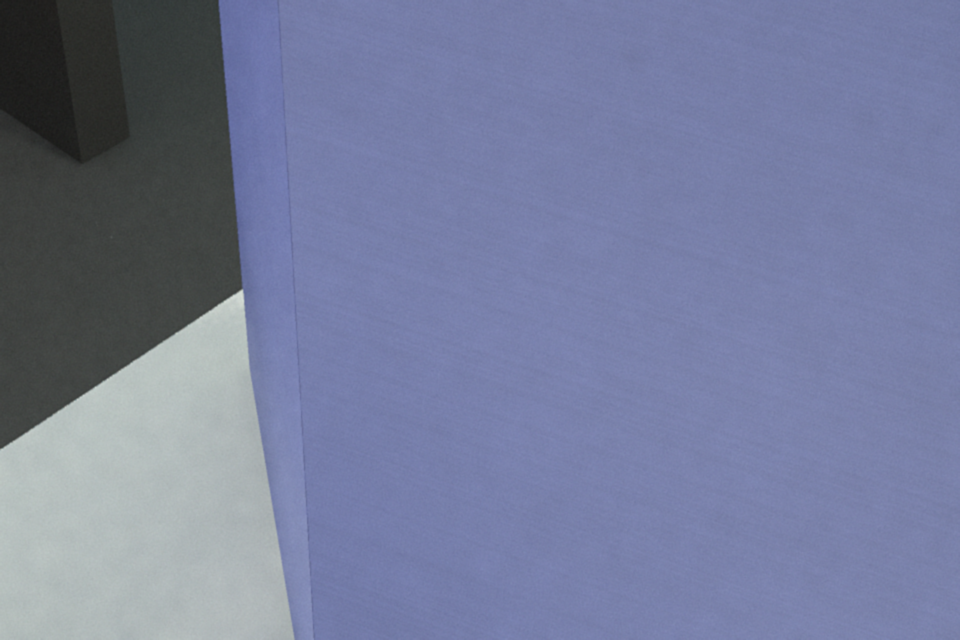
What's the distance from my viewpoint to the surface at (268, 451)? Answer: ~81.7 centimeters
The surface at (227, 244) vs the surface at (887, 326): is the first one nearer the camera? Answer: no
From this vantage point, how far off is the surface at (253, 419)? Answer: ~88.7 centimeters
